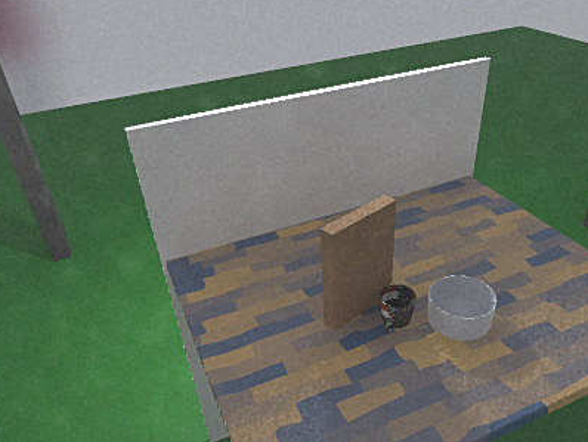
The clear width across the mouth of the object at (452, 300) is 13 centimetres.
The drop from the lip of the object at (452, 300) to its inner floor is 6 centimetres.
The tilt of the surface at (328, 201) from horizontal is 90 deg.
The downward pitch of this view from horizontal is 32 deg.
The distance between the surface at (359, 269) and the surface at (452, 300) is 25 centimetres.
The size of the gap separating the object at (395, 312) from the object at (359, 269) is 2 centimetres.
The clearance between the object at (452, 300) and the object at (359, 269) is 9 centimetres.
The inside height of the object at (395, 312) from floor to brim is 6 centimetres.
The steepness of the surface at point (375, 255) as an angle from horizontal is 90 deg.
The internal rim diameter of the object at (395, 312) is 7 centimetres.
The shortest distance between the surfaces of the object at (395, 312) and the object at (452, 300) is 3 centimetres.
